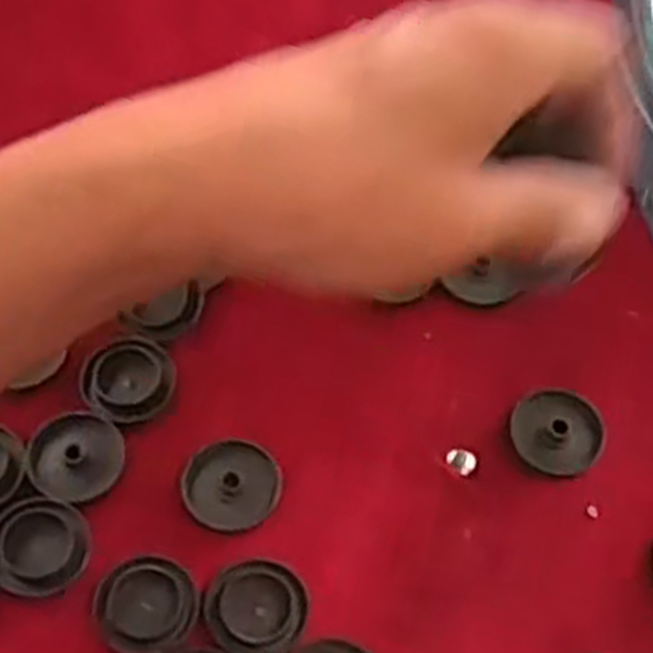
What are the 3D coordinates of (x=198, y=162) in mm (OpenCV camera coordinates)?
(-27, -34, 229)

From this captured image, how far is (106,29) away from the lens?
496mm

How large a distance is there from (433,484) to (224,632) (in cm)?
8.9

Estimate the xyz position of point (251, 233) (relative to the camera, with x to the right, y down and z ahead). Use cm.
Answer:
(-1.6, -2.0, 23.8)

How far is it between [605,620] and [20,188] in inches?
9.26

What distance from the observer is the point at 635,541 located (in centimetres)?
36.3

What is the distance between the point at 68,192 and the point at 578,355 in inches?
9.30

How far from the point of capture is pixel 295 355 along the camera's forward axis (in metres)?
0.394

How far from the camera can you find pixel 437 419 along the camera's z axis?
1.273 ft

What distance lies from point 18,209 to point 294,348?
0.605 feet

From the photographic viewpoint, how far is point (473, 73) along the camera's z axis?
0.837ft

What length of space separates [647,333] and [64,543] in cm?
22.7

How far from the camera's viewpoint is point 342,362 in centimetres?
39.5

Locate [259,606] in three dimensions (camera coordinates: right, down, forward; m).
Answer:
(-0.022, 0.091, 0.344)

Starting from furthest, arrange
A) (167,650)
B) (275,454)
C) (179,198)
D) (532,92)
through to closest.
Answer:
1. (275,454)
2. (167,650)
3. (532,92)
4. (179,198)

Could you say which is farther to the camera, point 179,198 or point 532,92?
point 532,92

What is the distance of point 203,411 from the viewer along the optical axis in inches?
14.94

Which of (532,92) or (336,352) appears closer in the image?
(532,92)

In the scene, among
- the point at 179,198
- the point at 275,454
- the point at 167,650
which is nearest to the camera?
the point at 179,198

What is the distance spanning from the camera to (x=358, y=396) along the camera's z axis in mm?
390

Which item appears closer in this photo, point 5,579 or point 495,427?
point 5,579

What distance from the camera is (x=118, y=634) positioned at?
1.107 feet

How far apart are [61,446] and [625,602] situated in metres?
0.197
